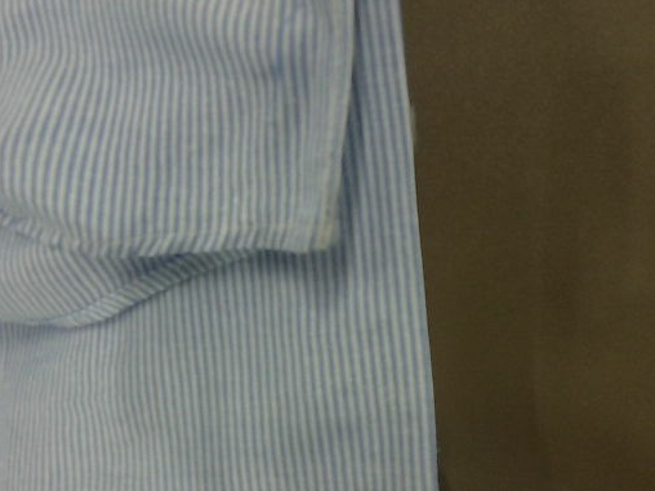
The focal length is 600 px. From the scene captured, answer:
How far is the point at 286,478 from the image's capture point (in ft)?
0.56

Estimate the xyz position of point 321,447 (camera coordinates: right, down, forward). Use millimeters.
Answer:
(-2, 56, 166)

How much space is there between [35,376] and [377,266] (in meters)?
0.13

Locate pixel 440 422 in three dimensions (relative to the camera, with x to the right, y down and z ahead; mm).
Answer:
(32, 50, 169)

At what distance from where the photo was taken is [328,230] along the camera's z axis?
0.503ft

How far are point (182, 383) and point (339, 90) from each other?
0.320ft

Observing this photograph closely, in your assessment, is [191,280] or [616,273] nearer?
[616,273]

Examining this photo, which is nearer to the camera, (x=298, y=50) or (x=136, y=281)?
(x=298, y=50)

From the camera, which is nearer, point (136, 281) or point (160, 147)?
point (160, 147)

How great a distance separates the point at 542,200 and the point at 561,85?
1.12 inches

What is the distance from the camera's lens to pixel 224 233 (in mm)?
156

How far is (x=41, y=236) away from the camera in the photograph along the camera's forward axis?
6.51 inches

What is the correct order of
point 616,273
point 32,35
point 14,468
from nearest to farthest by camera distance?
point 616,273, point 32,35, point 14,468

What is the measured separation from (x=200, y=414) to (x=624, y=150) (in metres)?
0.14

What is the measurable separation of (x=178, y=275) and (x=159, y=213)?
0.086ft

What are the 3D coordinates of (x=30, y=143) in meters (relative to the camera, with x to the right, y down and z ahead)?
(-0.077, -0.026, 0.156)

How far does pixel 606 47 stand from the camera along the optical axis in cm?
14.2

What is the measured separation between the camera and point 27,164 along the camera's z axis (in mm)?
155

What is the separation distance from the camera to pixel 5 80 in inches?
6.59

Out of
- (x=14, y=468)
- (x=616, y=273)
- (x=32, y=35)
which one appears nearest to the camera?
(x=616, y=273)

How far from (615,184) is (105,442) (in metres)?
0.17

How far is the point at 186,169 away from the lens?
0.15m

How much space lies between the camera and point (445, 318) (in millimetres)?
164
